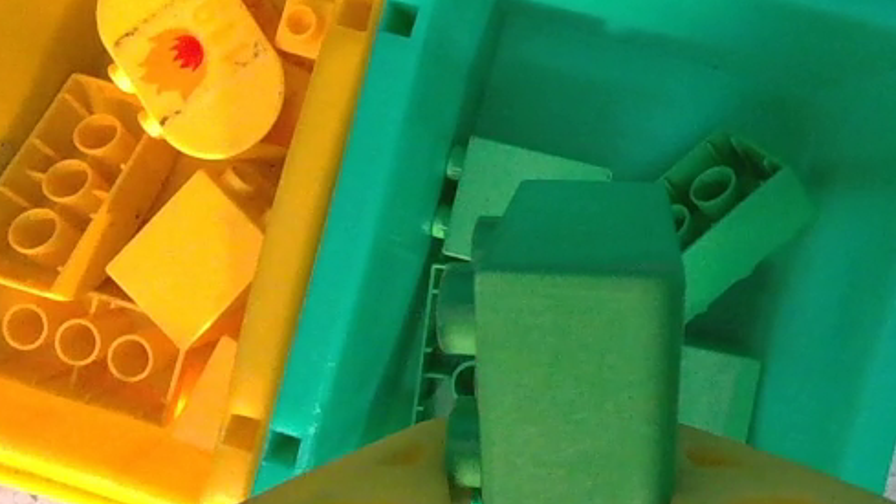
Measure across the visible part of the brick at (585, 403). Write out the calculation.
Real span ≈ 1.9 cm
Edges: (477, 403), (677, 403)
Span in pixels = 677 − 477 = 200 px
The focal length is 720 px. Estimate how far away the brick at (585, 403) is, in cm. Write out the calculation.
Distance from the camera = focal length × real span ÷ span in pixels = 720 × 1.9 ÷ 200 = 6.8 cm
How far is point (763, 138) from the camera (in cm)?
21.2
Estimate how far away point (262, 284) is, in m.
0.146
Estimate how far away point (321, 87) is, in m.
0.146
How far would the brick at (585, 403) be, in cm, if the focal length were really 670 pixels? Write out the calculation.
Distance from the camera = focal length × real span ÷ span in pixels = 670 × 1.9 ÷ 200 = 6.4 cm
